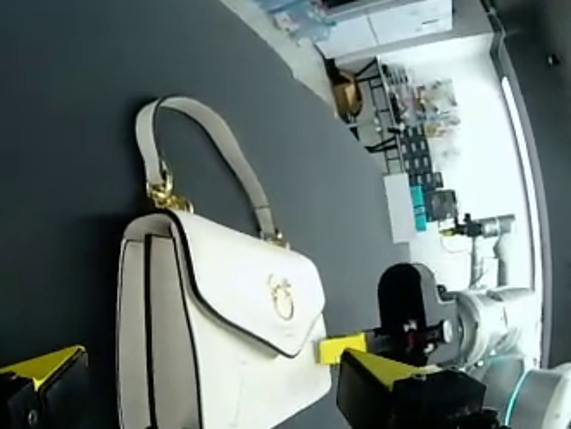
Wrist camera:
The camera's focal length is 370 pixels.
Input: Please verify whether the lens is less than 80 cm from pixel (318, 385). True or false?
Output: True.
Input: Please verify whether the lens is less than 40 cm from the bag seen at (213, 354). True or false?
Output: True.
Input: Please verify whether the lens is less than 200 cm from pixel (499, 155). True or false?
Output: False.
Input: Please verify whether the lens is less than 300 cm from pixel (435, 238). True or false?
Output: False.
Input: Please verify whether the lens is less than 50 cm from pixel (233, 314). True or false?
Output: True.
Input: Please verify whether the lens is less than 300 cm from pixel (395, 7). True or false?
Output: False.
